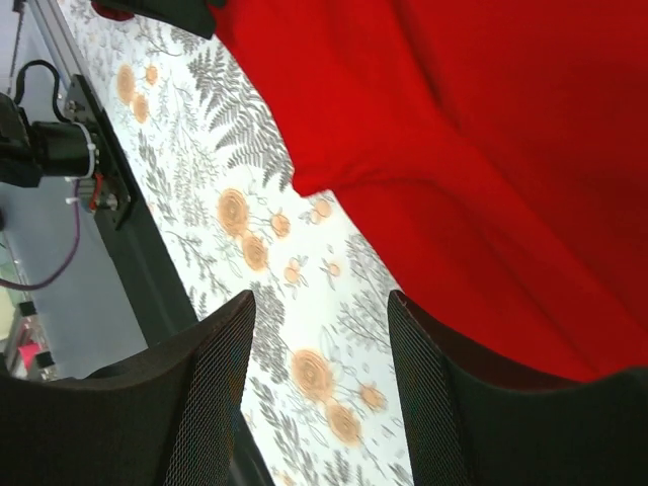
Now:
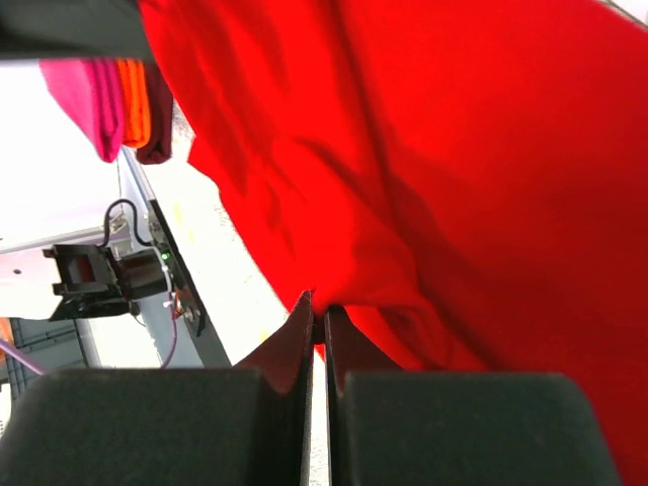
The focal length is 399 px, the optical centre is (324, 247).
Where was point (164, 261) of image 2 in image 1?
[91, 139]
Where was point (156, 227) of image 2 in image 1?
[79, 107]
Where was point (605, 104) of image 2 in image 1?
out of view
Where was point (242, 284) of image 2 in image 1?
[214, 149]
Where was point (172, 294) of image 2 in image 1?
[91, 180]
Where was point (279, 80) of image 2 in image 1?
out of view
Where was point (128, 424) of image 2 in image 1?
on the gripper
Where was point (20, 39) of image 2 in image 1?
out of view
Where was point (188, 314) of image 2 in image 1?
[112, 201]
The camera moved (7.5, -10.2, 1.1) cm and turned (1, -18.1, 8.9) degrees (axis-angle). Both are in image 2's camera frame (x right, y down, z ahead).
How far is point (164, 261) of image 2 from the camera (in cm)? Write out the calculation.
Match in image 1: (91, 139)
Lens distortion: small
With the camera's turn undone = (91, 139) rotated by (-1, 18.1, -8.9) degrees = (227, 183)
Disparity in y = 183 − 261 = -78 px
Pixels from centre = 183 − 247 = -64 px
Depth = (focal length × move down − pixels from centre × move ahead) / disparity = (399 × (-10.2) − (-64) × 1.1) / (-78) = (-4069.8 − (-70.4)) / (-78) = -3999.4 / (-78) = 51.3 cm
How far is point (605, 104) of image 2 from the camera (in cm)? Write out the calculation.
Match in image 1: out of view, so can't triangulate
Depth ≈ 9.6 cm
